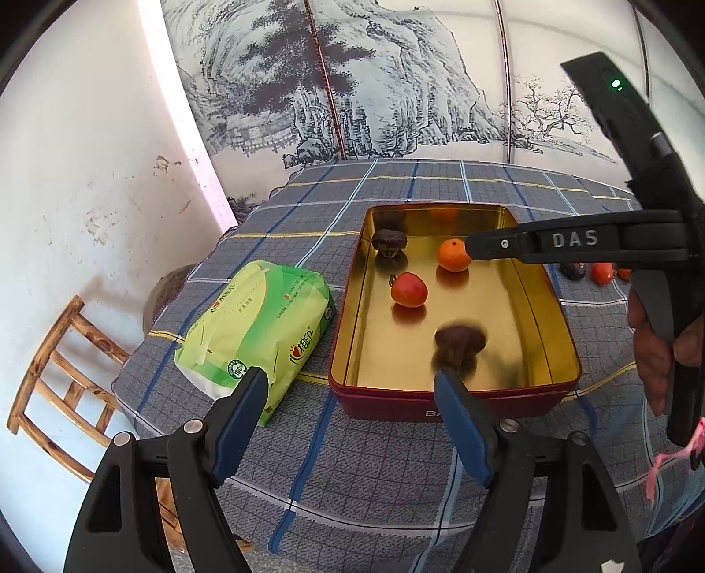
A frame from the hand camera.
> i want the green bag located at x=268, y=321 where the red tomato located at x=410, y=291 is. how far left/right, up/down and forward/back in camera terms?
A: right by 11.7 cm, then up by 2.4 cm, then forward by 3.7 cm
B: right by 11.7 cm, then down by 2.4 cm, then forward by 3.7 cm
C: left by 11.7 cm, then down by 2.4 cm, then forward by 3.7 cm
D: left by 11.7 cm, then up by 2.4 cm, then forward by 3.7 cm
A
> Going by the photo, to move the gold tray located at x=385, y=347 to where the green bag located at x=268, y=321 is, would you go right or left?
A: right
B: left
B
> Is the measured width of the red tomato located at x=410, y=291 below 2.3 cm?
A: Yes
B: No
B
